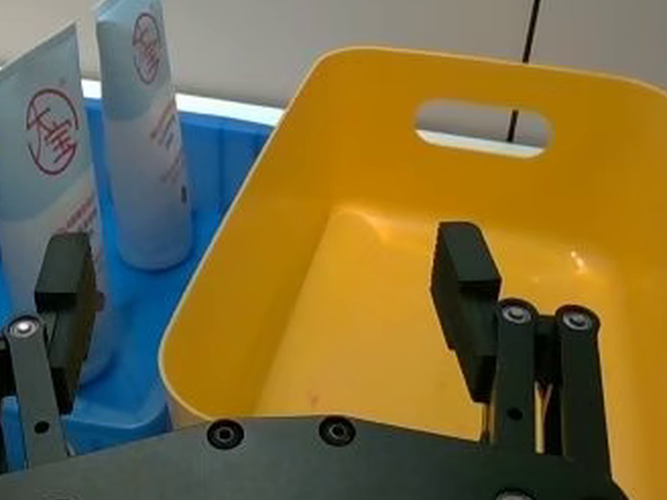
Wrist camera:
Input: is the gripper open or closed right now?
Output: it's open, with its two fingers spread wide apart.
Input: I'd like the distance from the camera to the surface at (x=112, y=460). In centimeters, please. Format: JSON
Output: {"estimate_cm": 12.1}
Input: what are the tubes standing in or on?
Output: they're standing in a blue plastic container.
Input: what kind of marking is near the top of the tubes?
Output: there's a round red logo with character-like strokes in it.
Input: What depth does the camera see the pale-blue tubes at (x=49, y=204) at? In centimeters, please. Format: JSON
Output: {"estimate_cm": 34.0}
